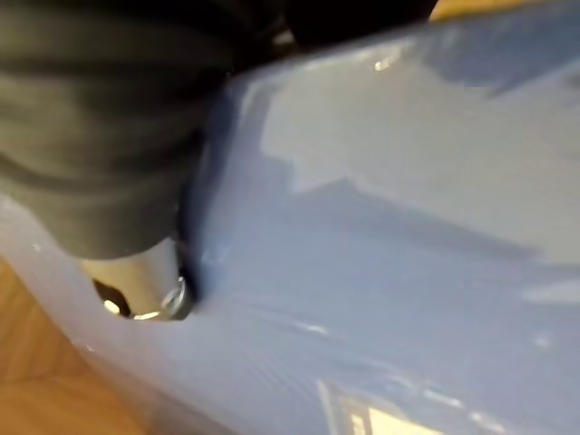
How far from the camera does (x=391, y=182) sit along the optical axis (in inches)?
2.49

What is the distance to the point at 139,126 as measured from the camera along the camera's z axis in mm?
58

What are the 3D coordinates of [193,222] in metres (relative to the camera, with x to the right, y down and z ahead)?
(-0.041, -0.003, 0.127)

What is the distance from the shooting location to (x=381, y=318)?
0.125 meters

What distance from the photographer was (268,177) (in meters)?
0.079

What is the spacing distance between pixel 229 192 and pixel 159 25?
5.3 centimetres

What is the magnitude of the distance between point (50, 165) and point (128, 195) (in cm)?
1.7

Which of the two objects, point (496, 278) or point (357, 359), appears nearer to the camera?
point (496, 278)

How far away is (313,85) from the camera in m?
0.059

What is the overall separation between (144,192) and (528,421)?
175 millimetres

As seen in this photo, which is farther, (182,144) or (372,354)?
(372,354)

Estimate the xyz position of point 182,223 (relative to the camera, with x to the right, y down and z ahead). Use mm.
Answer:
(-43, -2, 119)

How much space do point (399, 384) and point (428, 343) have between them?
0.040 meters

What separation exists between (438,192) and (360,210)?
3.6 cm

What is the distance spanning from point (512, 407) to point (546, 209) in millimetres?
111

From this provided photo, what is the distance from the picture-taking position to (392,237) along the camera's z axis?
9.2 centimetres

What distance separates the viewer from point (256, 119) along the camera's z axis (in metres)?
0.068

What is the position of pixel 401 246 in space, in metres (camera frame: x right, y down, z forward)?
(0.040, 0.006, 0.092)

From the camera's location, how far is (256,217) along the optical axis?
4.94 inches

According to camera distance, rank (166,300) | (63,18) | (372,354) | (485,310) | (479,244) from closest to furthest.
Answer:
(63,18)
(479,244)
(485,310)
(166,300)
(372,354)

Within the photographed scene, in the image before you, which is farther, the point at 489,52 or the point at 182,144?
the point at 182,144

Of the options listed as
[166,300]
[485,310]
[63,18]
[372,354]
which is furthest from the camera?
[372,354]

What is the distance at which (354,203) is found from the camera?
0.094 m
